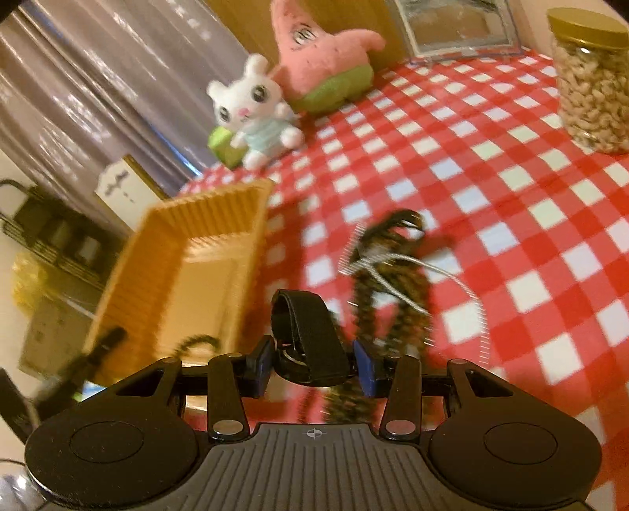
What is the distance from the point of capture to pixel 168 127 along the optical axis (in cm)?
132.0

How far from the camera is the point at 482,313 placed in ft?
0.611

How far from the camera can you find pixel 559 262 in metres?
0.166

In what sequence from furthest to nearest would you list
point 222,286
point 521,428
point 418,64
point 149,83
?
point 149,83, point 418,64, point 222,286, point 521,428

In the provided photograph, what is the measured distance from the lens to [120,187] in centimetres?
126.6

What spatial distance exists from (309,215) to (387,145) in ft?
0.459

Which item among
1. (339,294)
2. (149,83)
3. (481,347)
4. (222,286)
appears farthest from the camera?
(149,83)

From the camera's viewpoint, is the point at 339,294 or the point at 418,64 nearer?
the point at 339,294

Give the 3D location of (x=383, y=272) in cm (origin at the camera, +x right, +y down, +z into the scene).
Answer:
(5.4, 0.0, 22.9)

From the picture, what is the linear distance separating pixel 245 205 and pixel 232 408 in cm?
33.3

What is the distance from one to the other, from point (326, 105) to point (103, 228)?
2132 mm

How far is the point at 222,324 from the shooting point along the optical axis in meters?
0.322

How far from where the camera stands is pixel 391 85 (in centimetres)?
44.4

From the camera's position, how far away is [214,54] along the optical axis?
1.063 metres

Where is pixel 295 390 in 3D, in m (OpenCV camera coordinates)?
(-0.017, 0.102, 0.237)

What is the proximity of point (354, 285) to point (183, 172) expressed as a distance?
160.6 cm

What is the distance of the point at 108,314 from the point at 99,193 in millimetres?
1435

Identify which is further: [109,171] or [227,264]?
[109,171]

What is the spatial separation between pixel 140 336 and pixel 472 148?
1.561 feet

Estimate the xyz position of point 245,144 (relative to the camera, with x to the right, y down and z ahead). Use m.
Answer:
(-0.124, -0.228, 0.479)

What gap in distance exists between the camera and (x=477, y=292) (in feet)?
0.646

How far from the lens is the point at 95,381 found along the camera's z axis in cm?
23.4
